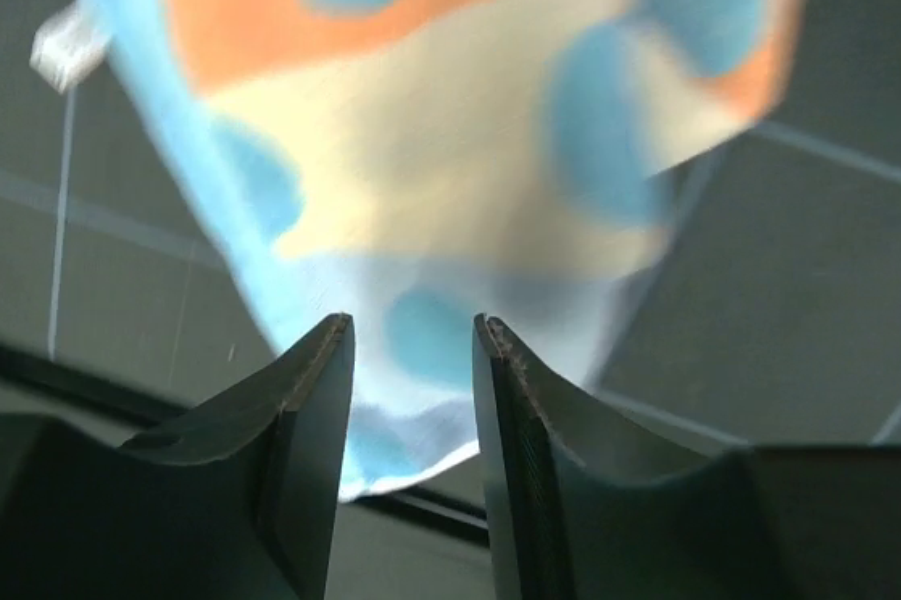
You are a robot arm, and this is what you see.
[request] how far do I still have to push forward to be even with the pastel towel at (416, 87)
In cm, please.
[reply] 8.2
[request] Hey, is the white label at (70, 44) within 30cm of your fingertips right now?
[reply] yes
[request] sideways offset the pastel towel at (416, 87) vs gripper
In cm, please.
[reply] 0.1 to the right
